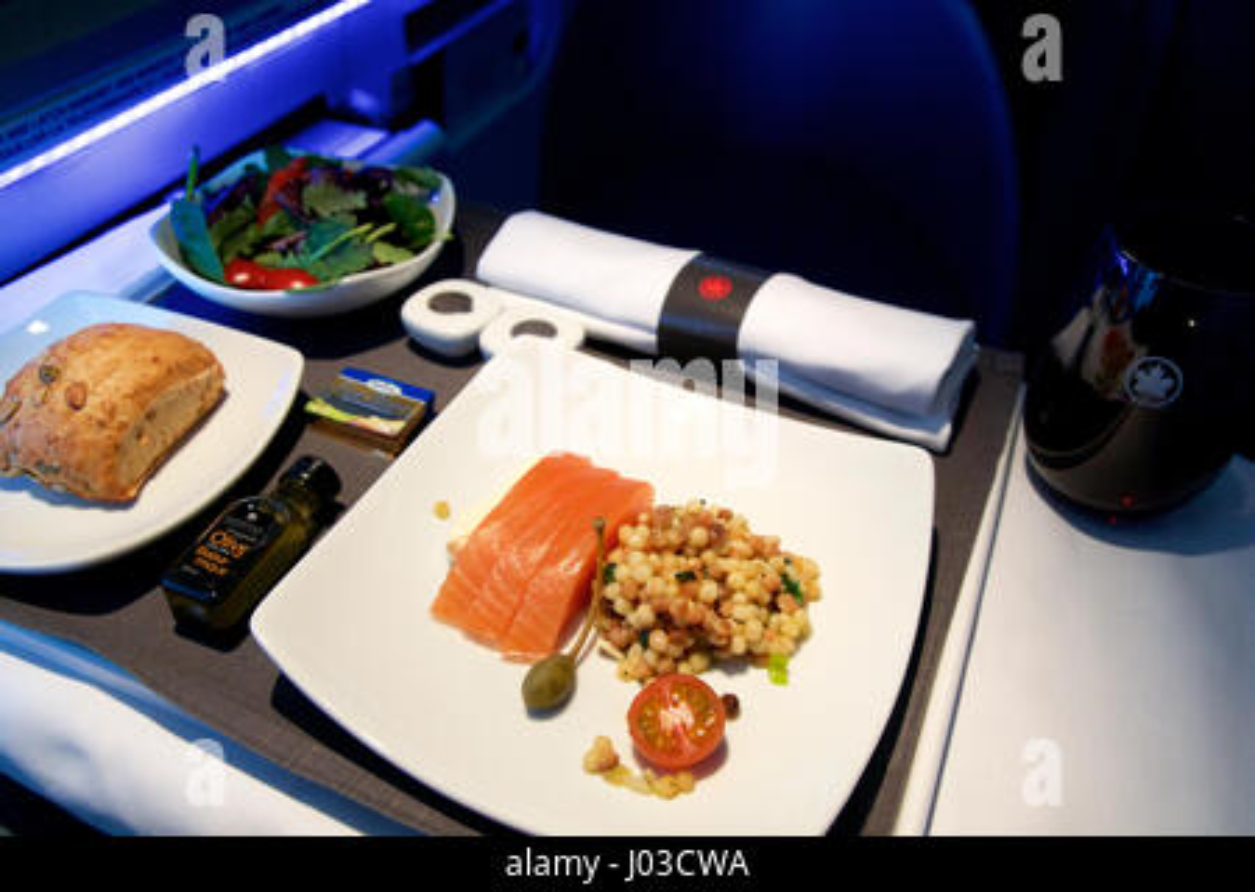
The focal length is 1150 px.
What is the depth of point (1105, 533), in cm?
41.4
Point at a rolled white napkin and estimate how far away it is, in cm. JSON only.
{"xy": [773, 324], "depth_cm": 46.1}
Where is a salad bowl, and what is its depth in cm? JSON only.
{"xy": [310, 294], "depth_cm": 46.5}
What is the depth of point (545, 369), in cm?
45.9
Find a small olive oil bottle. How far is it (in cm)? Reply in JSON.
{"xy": [249, 550], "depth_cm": 37.3}
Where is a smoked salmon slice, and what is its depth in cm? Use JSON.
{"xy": [536, 556], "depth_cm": 38.2}
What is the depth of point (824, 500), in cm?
41.2
